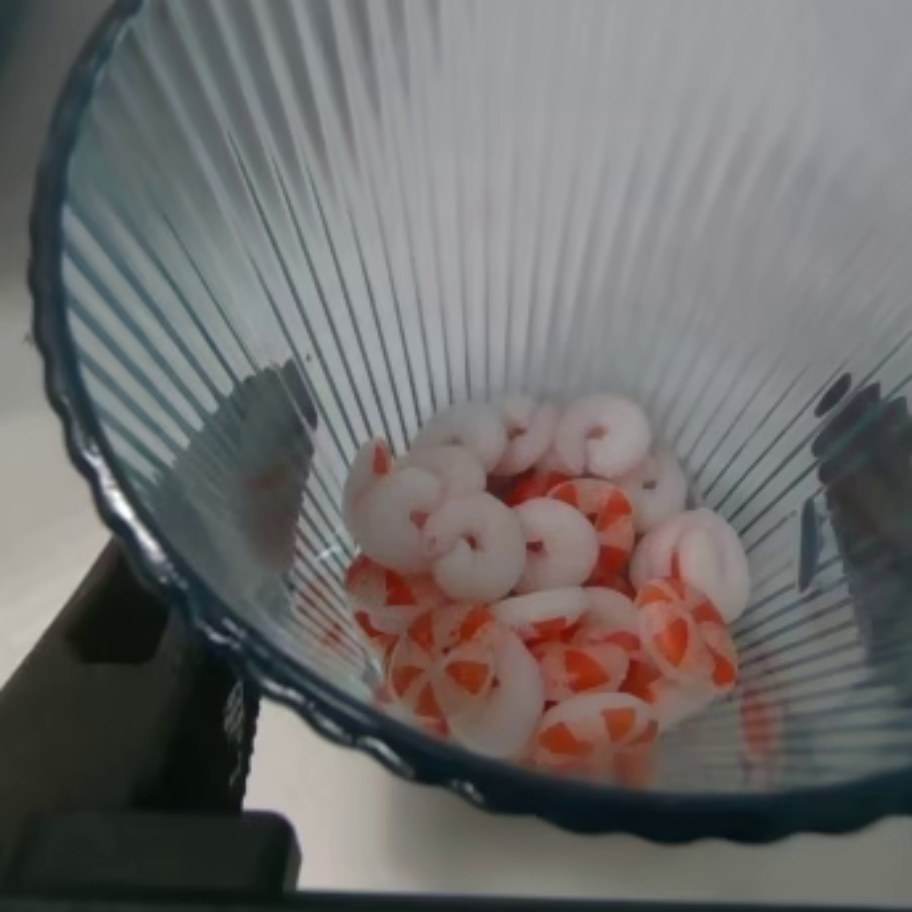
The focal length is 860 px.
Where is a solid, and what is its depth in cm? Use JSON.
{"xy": [535, 582], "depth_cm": 12.9}
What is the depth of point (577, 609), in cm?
12.6
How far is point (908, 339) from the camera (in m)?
0.123
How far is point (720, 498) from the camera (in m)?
0.153
